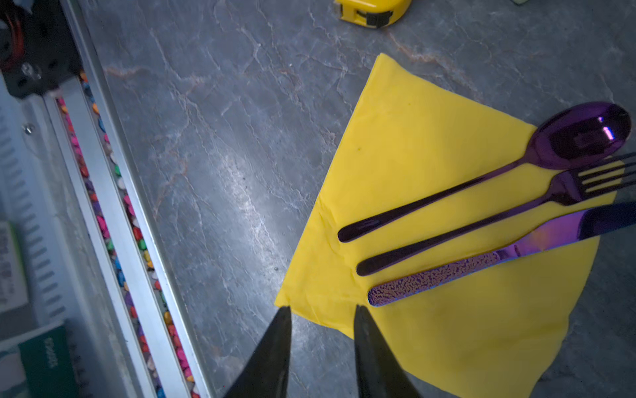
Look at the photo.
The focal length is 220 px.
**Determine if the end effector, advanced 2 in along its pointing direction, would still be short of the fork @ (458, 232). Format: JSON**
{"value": true}

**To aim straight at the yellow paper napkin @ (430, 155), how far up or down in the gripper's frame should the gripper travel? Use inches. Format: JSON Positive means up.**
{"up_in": 1.2}

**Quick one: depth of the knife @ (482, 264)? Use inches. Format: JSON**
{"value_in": 6.6}

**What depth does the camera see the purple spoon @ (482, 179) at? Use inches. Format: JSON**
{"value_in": 6.8}

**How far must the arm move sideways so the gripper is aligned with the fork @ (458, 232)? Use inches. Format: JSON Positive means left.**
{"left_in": -4.3}

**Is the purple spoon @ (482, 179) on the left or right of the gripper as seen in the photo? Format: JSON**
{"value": "right"}

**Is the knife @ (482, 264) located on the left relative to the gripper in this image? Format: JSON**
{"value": false}

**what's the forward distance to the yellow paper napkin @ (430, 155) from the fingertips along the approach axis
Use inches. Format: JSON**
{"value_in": 4.3}

